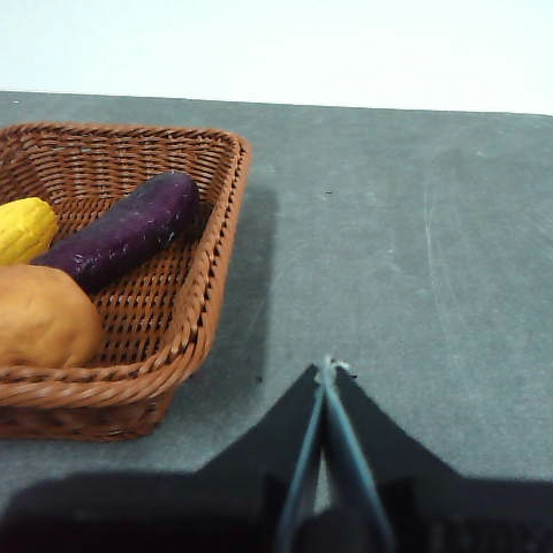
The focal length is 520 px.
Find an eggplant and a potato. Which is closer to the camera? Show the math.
Eggplant: at (141, 225), depth ≈ 32.9 cm
Potato: at (20, 313), depth ≈ 21.9 cm
Comparison: 21.9 < 32.9
Closer to the camera: potato
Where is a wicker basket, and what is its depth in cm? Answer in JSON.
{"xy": [158, 313], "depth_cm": 31.5}
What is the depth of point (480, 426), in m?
0.28
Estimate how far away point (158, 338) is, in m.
0.30
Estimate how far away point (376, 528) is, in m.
0.07
